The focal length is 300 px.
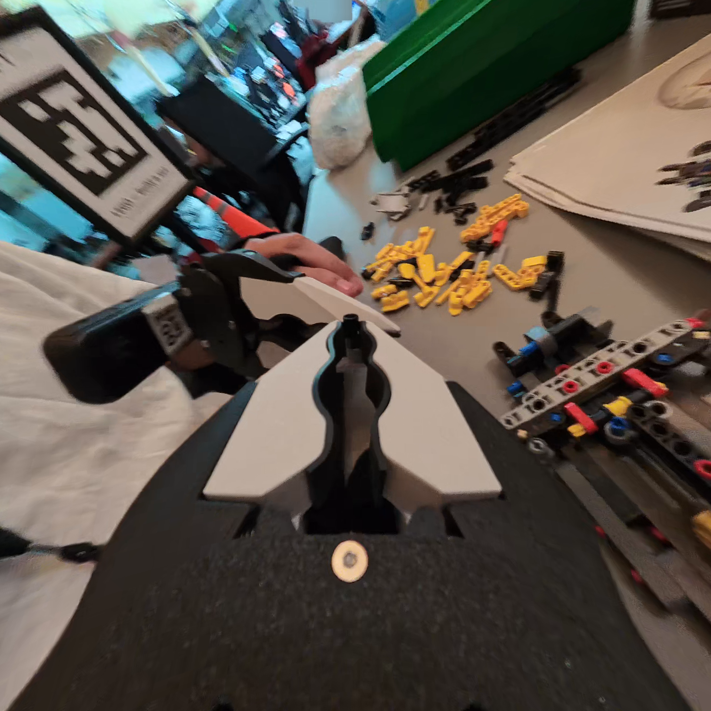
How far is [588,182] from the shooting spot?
0.23 meters

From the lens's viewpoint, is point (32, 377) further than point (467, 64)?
No

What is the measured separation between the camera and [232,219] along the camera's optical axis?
233.6cm

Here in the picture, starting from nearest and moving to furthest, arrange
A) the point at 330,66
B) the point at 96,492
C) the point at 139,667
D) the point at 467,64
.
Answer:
the point at 139,667 < the point at 96,492 < the point at 467,64 < the point at 330,66

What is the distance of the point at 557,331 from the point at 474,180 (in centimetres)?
22.6

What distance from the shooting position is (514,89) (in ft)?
1.14

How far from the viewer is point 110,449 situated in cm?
24.5

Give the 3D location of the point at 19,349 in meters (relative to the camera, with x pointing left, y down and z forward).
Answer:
(0.265, -0.005, 0.236)

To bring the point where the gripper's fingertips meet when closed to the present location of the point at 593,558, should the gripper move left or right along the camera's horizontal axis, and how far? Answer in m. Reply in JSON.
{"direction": "right", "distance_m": 0.043}

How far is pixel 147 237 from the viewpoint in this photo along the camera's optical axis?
0.59 meters

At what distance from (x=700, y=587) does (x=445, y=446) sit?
11.3 centimetres

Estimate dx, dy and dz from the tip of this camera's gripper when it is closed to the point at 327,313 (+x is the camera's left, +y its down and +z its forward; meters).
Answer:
(0.014, -0.008, 0.010)

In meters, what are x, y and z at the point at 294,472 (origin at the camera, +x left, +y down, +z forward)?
(0.014, 0.026, 0.068)

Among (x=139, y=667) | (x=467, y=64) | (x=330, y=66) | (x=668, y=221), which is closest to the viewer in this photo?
(x=139, y=667)

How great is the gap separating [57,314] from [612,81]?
56.9 cm

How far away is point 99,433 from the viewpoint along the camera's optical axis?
9.66 inches

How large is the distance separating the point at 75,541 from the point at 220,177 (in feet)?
10.71

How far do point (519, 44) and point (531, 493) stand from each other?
1.506 ft

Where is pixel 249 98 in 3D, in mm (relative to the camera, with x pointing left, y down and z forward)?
(1371, -3311, 3840)

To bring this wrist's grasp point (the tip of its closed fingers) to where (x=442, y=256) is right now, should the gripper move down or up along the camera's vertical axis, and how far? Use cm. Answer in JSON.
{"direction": "up", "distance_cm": 7.8}

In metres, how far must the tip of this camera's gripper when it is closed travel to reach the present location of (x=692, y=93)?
0.32

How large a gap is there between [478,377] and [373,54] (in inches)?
23.13

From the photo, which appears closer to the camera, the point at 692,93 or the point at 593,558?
the point at 593,558

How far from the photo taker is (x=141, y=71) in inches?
180.95

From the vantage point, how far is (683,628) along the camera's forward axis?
103 mm

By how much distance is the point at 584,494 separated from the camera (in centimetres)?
13.0

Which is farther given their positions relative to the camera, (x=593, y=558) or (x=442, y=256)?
(x=442, y=256)
